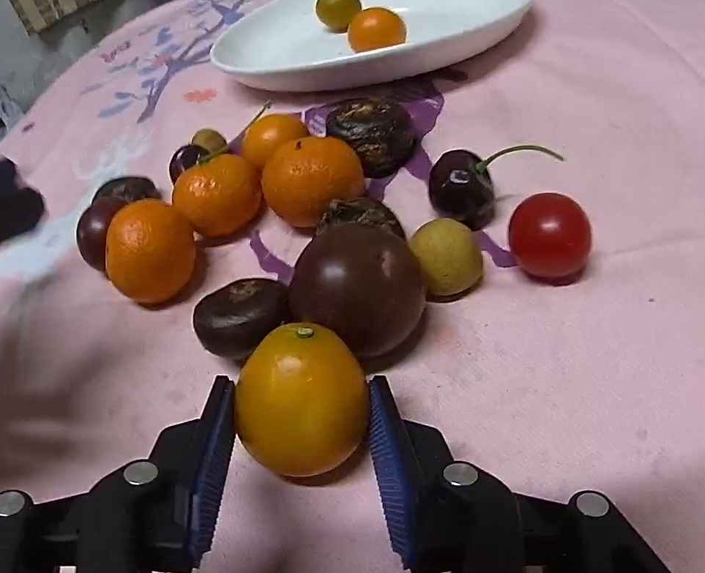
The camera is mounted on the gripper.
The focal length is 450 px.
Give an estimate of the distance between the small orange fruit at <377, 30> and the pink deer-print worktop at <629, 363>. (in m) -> 0.233 meters
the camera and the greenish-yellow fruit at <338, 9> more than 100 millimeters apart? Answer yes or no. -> Yes
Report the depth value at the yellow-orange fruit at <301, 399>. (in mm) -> 104 millimeters
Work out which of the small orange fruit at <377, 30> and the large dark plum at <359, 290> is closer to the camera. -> The large dark plum
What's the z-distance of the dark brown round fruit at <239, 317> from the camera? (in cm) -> 14.0 centimeters
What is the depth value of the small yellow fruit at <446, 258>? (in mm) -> 141 millimeters
